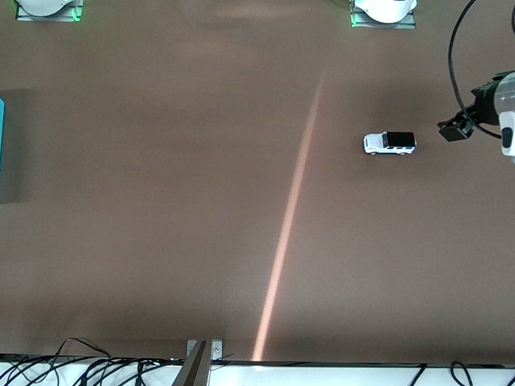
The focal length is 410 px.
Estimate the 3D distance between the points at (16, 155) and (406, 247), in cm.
103.9
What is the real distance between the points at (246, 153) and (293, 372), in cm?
54.2
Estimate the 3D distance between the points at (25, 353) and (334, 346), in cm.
71.7
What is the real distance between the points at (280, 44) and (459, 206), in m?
0.654
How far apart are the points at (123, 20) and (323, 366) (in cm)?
108.1
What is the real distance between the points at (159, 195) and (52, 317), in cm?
38.3
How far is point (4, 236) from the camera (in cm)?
104.2
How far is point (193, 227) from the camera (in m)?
1.050
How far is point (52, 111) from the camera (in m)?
1.153
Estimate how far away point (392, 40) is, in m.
1.220
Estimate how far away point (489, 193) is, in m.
1.079
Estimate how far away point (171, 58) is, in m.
1.208
